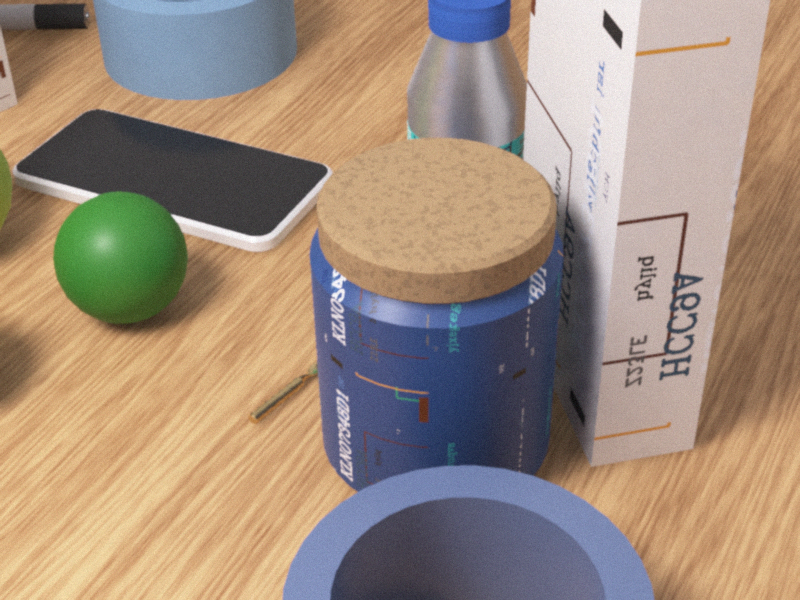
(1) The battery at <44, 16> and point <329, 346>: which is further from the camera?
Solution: The battery at <44, 16> is the more distant one.
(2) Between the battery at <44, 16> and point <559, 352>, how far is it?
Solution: The distance is about 0.403 meters.
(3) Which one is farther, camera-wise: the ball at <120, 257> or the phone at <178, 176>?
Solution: The phone is further away.
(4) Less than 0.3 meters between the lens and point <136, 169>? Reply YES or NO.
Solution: NO
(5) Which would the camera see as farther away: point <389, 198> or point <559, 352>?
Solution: Point <559, 352> is the more distant one.
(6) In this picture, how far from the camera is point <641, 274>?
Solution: I'd say 0.414 meters.
